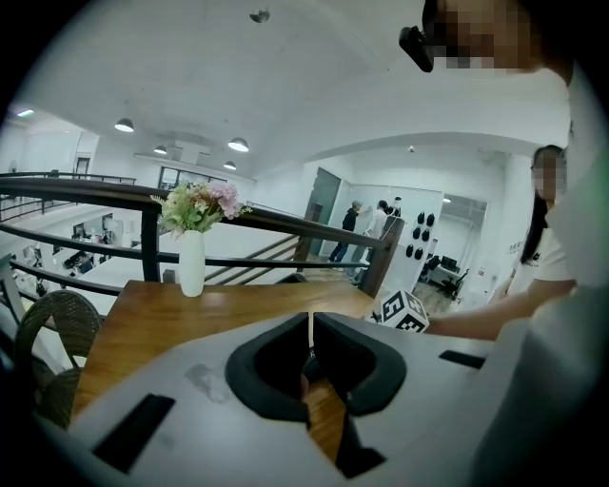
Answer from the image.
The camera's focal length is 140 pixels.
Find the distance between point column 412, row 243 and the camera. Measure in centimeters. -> 256.8 cm
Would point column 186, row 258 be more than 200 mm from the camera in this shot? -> Yep
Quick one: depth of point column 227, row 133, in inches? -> 135.8 in
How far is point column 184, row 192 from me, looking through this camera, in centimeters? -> 26.3 cm
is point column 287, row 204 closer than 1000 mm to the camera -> Nope
